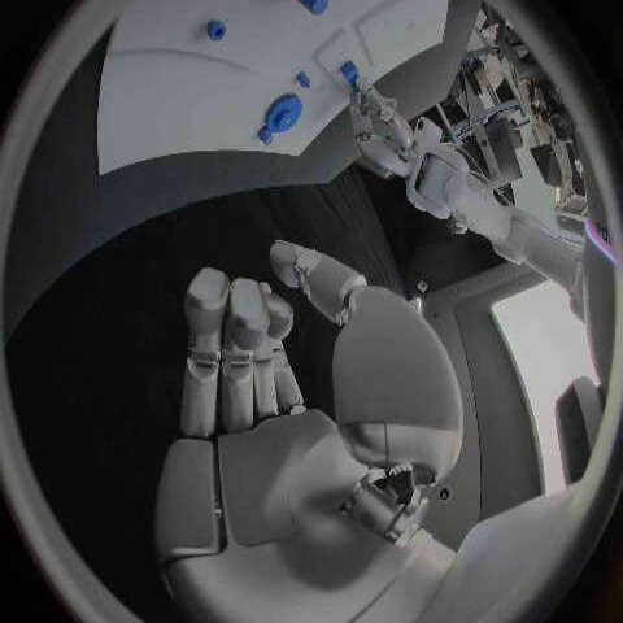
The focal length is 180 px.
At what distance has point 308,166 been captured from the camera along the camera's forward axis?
0.48 meters

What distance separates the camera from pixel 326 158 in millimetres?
499

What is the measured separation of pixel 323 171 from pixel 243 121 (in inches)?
19.60

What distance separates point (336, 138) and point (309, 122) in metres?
0.17

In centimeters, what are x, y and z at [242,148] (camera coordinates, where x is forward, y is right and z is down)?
(23.4, -11.1, -21.8)

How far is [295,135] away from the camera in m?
0.29

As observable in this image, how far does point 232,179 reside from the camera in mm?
303

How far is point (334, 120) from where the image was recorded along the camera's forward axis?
30.7 centimetres

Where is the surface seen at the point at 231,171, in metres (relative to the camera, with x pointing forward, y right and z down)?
(0.278, -0.148, -0.213)

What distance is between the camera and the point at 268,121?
0.667 ft

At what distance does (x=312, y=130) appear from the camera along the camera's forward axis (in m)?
0.30

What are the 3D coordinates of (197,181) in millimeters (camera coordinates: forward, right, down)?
(233, -189, -177)

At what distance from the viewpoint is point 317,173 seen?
576 mm

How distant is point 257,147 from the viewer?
0.26m
